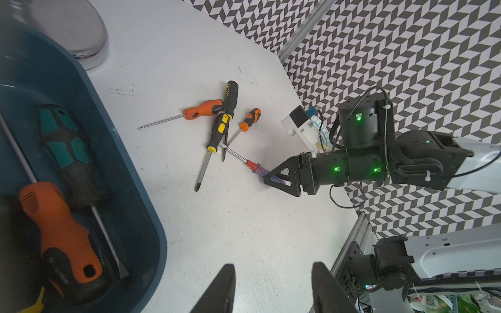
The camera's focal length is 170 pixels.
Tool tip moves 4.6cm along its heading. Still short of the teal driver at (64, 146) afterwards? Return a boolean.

True

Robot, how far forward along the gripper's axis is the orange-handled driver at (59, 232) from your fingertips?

Roughly 3.9cm.

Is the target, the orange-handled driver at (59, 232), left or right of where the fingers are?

Left.

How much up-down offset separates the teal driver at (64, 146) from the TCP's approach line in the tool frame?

3.2cm up.

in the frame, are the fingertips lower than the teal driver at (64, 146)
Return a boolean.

True.

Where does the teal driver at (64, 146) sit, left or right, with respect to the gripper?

Left.

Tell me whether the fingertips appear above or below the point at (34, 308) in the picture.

Above.

